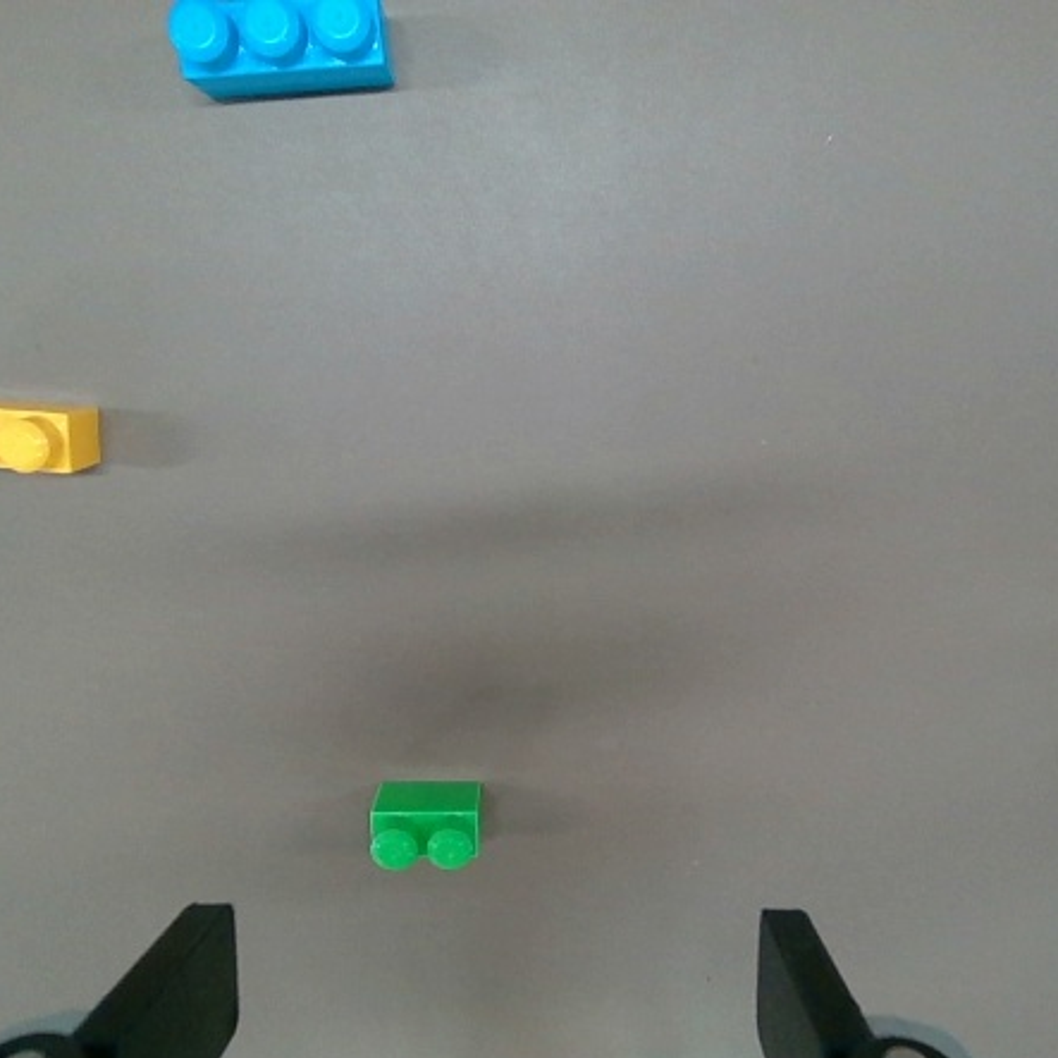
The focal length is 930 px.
The range from the camera to the yellow block is 45.4 cm.
Measured across, the green brick @ 428,827 comes to 4.6 cm.
Physically, the green brick @ 428,827 is about 6.6 cm in length.
